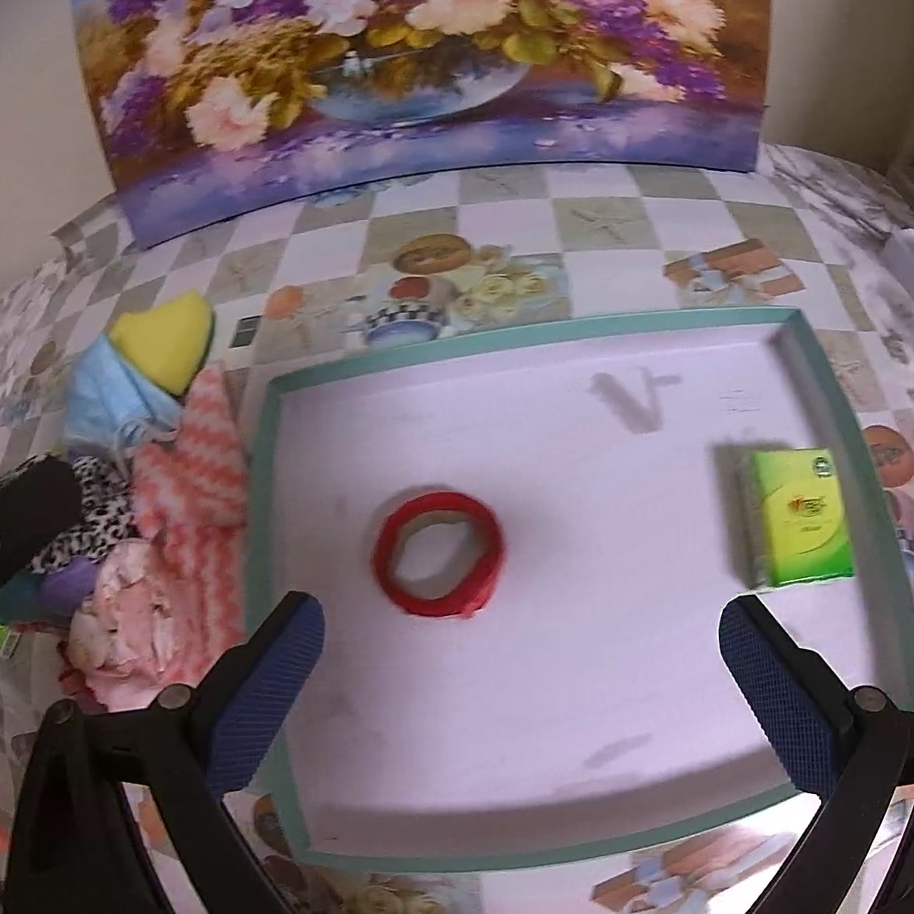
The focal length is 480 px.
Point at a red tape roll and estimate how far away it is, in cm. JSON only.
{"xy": [441, 506], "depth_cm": 20.1}
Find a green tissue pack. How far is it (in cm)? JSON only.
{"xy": [799, 527], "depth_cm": 18.0}
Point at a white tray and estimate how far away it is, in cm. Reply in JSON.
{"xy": [579, 719], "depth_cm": 17.6}
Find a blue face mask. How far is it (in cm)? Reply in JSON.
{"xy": [115, 408], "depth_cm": 20.9}
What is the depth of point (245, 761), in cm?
6.3
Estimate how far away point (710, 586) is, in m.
0.20
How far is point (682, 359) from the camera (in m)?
0.24
